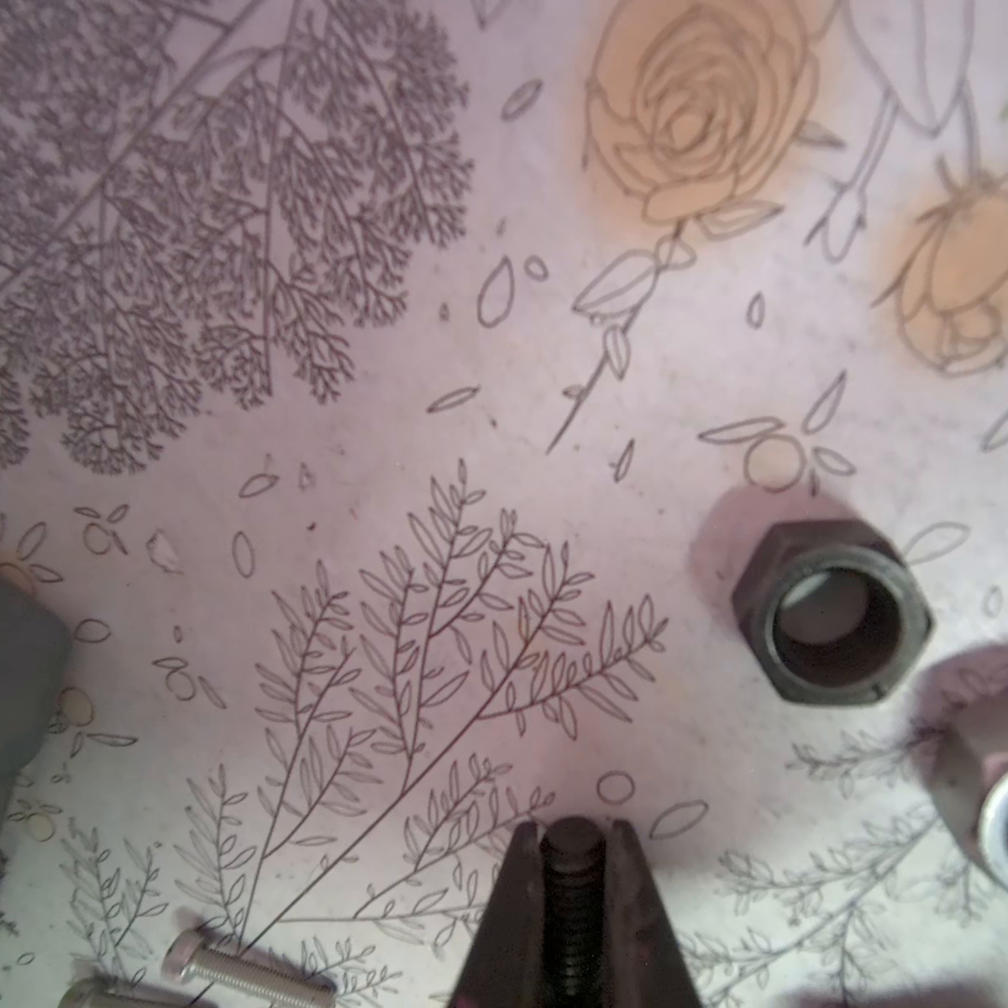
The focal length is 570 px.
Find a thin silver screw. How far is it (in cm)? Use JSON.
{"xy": [193, 960], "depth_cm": 11.7}
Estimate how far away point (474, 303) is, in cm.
7.5
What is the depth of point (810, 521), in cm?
7.4
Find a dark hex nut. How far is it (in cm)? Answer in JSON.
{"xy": [832, 611], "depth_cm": 7.6}
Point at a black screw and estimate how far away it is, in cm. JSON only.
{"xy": [574, 842], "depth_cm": 8.7}
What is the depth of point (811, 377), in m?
0.071
